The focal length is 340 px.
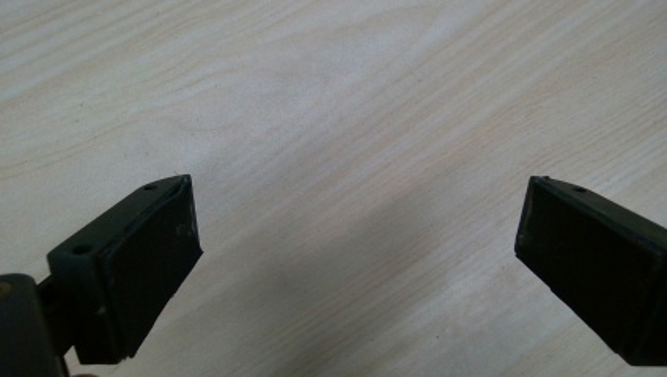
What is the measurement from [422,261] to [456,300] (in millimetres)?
20

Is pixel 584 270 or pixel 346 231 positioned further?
pixel 346 231

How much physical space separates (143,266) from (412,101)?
0.12 meters

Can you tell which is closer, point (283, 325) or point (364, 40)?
point (283, 325)

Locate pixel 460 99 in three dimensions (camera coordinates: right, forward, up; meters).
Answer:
(0.055, 0.145, 0.038)

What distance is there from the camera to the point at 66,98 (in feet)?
0.45

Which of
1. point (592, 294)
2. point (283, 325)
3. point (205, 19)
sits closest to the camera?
point (592, 294)

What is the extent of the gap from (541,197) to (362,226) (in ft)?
0.21

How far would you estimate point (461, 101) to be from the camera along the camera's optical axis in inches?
5.71

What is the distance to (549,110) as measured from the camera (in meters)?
0.15

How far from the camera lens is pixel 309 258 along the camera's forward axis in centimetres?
13.1

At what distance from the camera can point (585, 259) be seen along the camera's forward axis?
74mm

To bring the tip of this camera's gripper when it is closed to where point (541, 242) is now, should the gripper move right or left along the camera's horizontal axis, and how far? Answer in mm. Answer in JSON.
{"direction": "right", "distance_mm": 43}

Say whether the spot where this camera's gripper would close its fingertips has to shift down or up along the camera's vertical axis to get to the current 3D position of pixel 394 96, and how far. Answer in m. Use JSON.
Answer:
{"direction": "up", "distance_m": 0.045}

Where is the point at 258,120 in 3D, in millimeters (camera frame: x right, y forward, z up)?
(-30, 140, 28)

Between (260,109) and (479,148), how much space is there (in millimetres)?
92

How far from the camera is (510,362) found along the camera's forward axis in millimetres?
127

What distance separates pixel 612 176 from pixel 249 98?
156 millimetres

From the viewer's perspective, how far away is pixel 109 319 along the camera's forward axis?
61mm

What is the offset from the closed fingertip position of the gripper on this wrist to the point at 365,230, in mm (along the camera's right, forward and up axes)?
(3, 21, -10)

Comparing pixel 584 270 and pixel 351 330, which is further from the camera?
pixel 351 330

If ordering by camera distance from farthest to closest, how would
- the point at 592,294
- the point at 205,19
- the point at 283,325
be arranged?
the point at 205,19, the point at 283,325, the point at 592,294

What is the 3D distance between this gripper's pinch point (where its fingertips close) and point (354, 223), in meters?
0.02

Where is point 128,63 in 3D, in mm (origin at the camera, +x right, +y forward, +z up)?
(-86, 142, 52)

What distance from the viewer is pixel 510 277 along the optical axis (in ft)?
0.43

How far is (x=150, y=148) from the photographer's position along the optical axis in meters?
0.14

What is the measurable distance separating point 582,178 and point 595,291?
0.09 m
